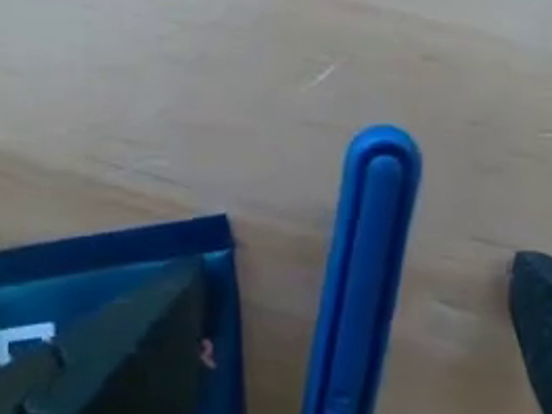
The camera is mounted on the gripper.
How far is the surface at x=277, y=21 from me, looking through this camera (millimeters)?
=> I'd say 101 millimeters.
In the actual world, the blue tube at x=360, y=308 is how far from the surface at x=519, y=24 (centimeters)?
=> The distance is about 4.8 centimeters.
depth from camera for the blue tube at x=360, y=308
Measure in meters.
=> 0.099 meters.
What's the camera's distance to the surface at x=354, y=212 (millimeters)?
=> Depth: 95 millimeters.
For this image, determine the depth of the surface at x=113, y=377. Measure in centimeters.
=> Estimated at 6.8 centimeters.
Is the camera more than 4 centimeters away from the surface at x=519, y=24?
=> yes
